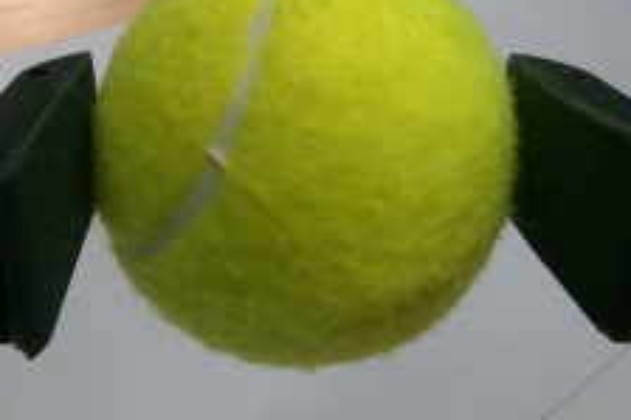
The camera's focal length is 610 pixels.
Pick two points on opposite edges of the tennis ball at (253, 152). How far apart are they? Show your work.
Real size ≈ 6.6 cm
Edges: (97, 152), (514, 152)
Size in pixels = 514 − 97 = 417 px
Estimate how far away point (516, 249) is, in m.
0.321
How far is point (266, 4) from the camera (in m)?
0.085
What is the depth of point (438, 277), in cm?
8.7
